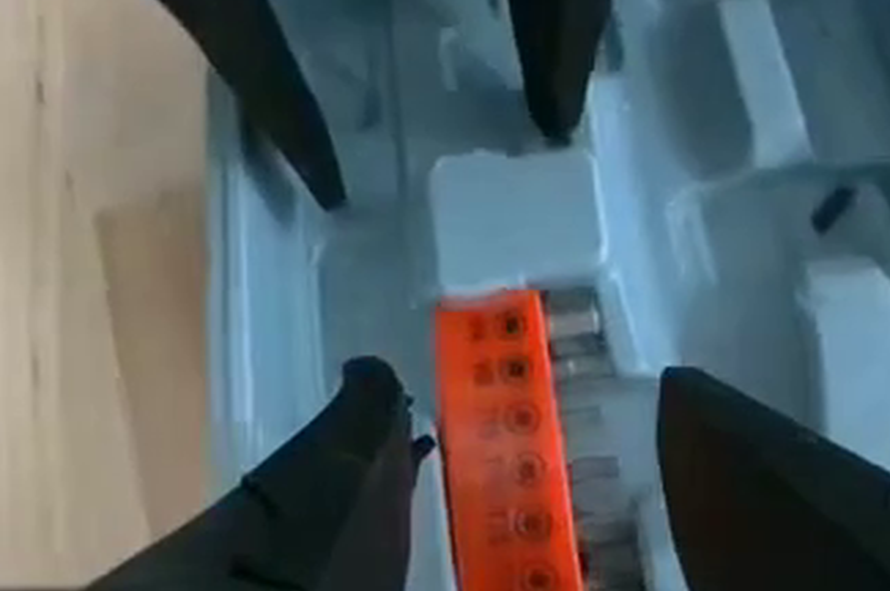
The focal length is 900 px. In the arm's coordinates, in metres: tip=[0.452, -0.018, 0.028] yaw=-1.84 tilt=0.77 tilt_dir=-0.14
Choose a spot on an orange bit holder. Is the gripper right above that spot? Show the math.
Orange bit holder: at (507, 458)
Going straight down, the gripper lands at: (553, 439)
Offset right in the picture: about -0.006 m
Offset up in the picture: about -0.003 m
Picture right, in the arm's axes = (cos(yaw), sin(yaw)) = (cos(-1.84), sin(-1.84)) = (-0.266, -0.964)
Picture up, in the arm's axes = (-sin(yaw), cos(yaw)) = (0.964, -0.266)
Move = offset right * picture right + offset up * picture up = -0.006 * (-0.266, -0.964) + (-0.003) * (0.964, -0.266) = (-0.001, 0.007) m
Target = tip + move = (0.452, -0.018) + (-0.001, 0.007) = (0.451, -0.011) m
Length of the move = sqrt((-0.001)^2 + 0.007^2) = 0.007 m
Lined up (within 0.02 m)? 0.007 < 0.02, so yes
